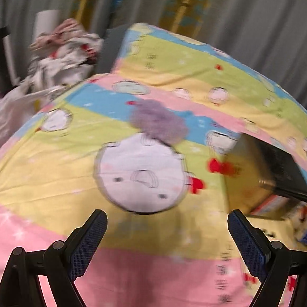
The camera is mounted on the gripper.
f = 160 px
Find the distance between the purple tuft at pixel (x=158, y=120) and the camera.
Looking through the camera, the purple tuft at pixel (x=158, y=120) is about 286 millimeters away.
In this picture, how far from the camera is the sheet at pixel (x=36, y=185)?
Relative to the camera, the sheet at pixel (x=36, y=185) sits at a depth of 163 millimeters.
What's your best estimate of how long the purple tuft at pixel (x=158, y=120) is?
The estimate for the length of the purple tuft at pixel (x=158, y=120) is 116 millimeters.
